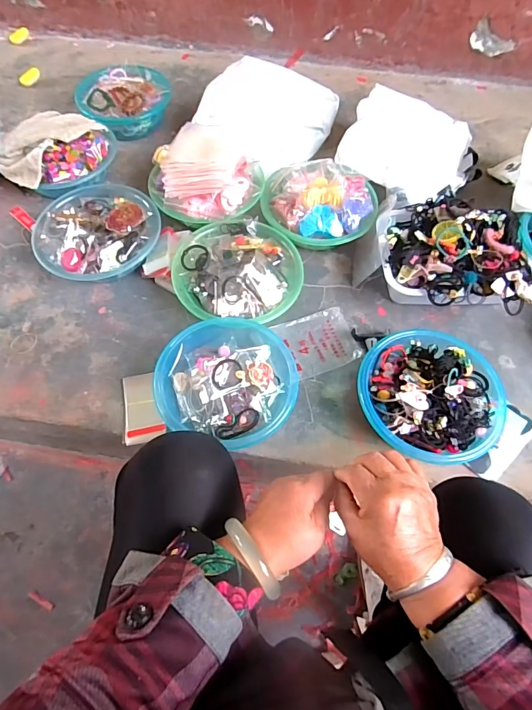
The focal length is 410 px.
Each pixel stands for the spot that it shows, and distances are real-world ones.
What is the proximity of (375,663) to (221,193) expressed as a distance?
753 mm

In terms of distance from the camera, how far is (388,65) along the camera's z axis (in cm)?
122.4

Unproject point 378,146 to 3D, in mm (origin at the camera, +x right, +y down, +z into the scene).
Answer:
(259, -480, 953)

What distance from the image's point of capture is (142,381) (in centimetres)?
74.4

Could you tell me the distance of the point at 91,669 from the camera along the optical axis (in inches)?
11.04

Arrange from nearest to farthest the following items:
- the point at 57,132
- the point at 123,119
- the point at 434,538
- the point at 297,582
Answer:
the point at 434,538
the point at 297,582
the point at 57,132
the point at 123,119

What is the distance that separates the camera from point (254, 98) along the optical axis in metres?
1.01

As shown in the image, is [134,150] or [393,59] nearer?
[134,150]

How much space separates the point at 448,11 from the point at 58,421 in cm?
138.8

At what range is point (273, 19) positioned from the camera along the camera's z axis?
1.17 metres

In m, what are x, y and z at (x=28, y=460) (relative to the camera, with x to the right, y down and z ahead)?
(-0.485, 0.215, 0.845)

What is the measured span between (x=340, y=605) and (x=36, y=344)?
28.38 inches

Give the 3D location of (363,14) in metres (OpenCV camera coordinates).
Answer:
(0.266, -0.925, 1.126)

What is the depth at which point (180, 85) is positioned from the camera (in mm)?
1157

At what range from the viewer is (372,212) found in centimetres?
83.7

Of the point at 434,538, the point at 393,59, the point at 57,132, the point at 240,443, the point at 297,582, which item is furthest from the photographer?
the point at 393,59

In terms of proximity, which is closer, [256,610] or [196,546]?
[196,546]

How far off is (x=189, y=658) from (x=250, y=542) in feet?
0.30

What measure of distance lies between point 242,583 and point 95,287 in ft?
2.17

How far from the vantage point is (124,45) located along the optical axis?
125.1 centimetres

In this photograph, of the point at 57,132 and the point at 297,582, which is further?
the point at 57,132

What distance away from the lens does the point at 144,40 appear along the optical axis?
4.082 feet

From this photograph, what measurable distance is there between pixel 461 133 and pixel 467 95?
339 mm
